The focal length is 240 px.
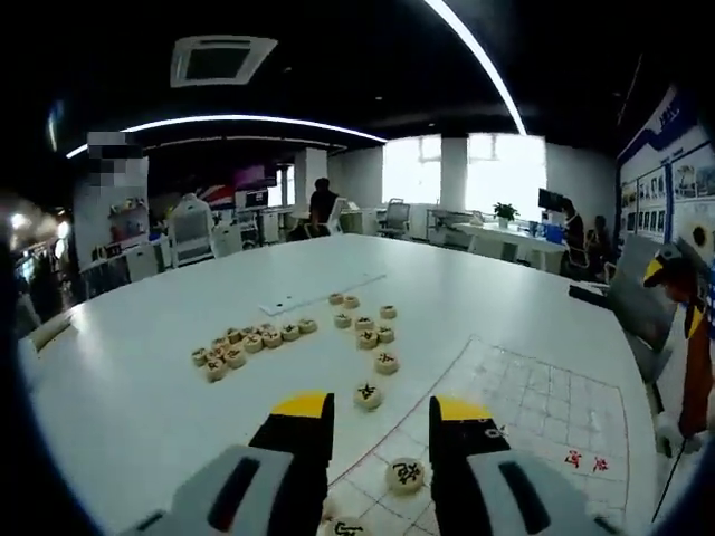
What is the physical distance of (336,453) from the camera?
0.487 ft

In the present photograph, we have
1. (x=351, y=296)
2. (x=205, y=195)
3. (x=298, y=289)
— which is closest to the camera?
(x=351, y=296)

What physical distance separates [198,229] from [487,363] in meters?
2.536

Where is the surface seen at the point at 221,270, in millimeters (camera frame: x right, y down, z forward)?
(-454, -55, 599)

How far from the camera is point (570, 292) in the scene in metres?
0.459

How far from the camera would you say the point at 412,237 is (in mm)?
5101

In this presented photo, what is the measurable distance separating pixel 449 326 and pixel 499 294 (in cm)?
20.6

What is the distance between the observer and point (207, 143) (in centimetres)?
348.2

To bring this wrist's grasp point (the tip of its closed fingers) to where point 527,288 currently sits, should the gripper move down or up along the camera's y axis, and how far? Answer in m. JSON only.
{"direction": "up", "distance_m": 0.052}

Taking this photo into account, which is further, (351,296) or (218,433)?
(351,296)

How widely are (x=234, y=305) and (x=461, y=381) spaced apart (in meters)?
0.397

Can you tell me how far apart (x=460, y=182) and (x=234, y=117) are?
14.793ft

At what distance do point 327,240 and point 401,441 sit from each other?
37.38 inches

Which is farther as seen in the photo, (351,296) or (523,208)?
(523,208)

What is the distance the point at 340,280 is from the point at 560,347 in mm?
451

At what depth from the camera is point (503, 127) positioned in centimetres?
334.2

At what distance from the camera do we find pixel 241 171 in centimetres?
245.2

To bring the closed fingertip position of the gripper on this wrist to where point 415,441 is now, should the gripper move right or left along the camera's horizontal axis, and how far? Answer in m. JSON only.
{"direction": "right", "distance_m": 0.036}

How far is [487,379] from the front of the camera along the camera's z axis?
22.7 cm

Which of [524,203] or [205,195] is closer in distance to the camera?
[524,203]

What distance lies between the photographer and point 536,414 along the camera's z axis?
167 mm

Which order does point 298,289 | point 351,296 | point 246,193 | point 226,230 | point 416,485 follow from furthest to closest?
point 246,193 > point 226,230 > point 298,289 > point 351,296 > point 416,485

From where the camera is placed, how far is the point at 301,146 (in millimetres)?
5359

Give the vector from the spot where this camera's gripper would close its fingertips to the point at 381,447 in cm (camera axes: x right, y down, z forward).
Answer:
(0.9, 7.4, 3.2)

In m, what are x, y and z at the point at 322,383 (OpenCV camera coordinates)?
(-0.053, 0.097, 0.225)

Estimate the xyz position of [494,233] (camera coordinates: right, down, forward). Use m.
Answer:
(1.141, -0.523, 1.991)

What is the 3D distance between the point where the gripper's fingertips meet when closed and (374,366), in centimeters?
12.7
